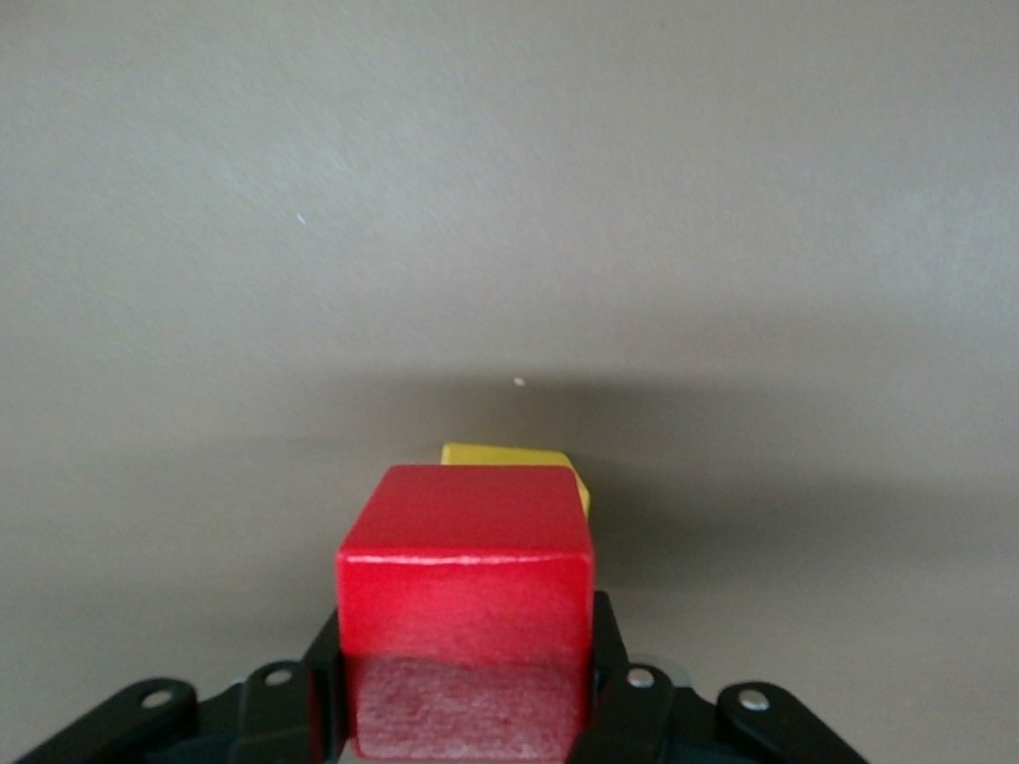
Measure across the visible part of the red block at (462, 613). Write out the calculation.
True span ≈ 5.1 cm
Opposite edges: (339, 613), (591, 613)
Apparent span = 591 − 339 = 252 px
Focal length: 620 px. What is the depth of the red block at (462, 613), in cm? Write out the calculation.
Distance = focal length × true span / apparent span = 620 × 5.1 / 252 = 12.5 cm
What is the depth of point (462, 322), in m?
0.242
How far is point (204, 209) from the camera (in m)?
0.228
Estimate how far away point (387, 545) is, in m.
0.124
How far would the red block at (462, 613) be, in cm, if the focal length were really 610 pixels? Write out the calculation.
Distance = focal length × true span / apparent span = 610 × 5.1 / 252 = 12.3 cm
